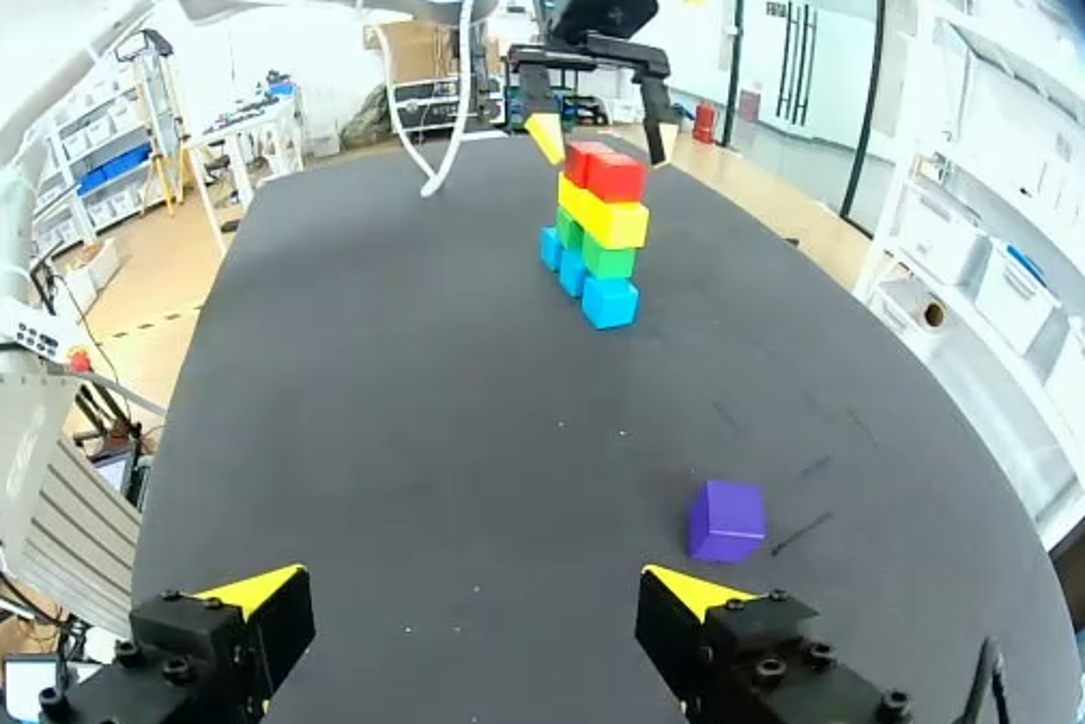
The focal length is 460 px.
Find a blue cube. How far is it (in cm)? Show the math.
Location: (609, 299)
Endpoints: (582, 302), (636, 306)
Span in pixels = √((636 − 582)² + (306 − 302)²) = 54 px
Physical span ≈ 4.0 cm
Distance = focal length × physical span / span in pixels = 460 × 4.0 / 54 = 34.1 cm
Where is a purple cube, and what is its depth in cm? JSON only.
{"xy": [727, 525], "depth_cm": 18.3}
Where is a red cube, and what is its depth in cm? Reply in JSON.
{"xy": [613, 172], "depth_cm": 26.9}
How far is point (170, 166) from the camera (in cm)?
274.3
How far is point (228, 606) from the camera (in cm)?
7.0
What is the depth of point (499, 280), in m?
0.378
